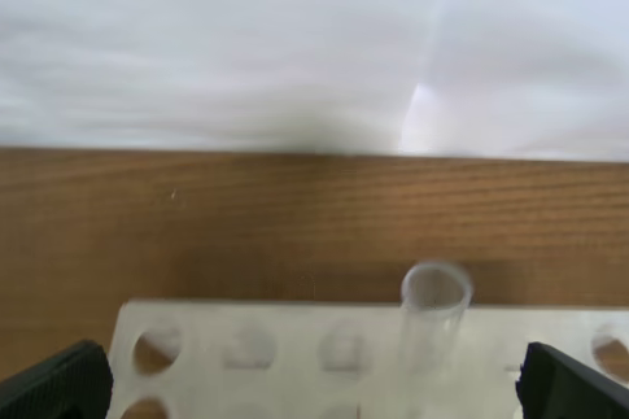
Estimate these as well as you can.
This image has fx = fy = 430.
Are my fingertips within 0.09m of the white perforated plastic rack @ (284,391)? yes
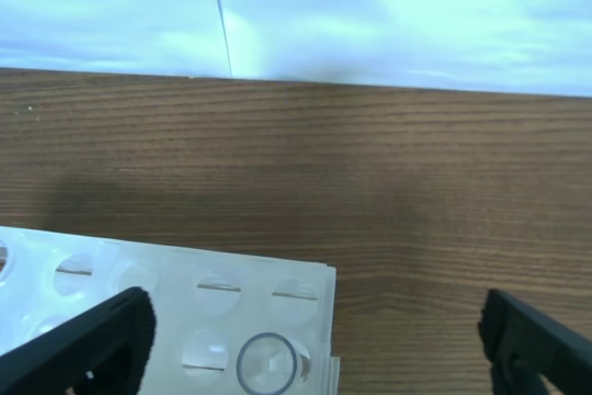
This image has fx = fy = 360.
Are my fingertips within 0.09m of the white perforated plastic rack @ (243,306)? yes
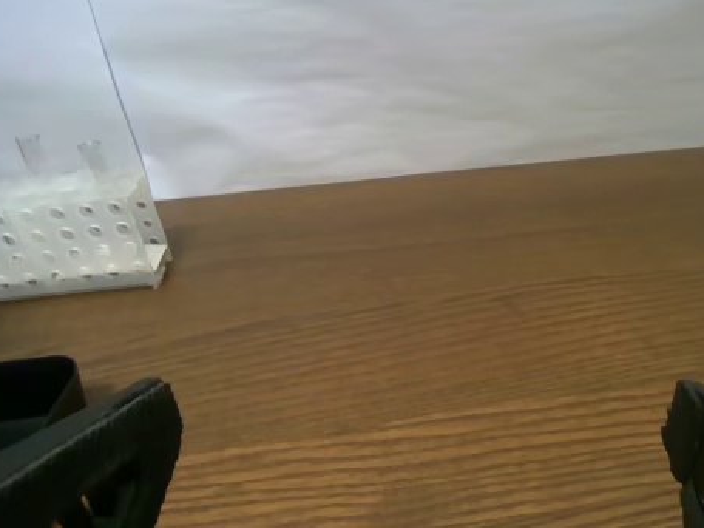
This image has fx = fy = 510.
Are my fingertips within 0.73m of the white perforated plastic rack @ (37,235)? yes
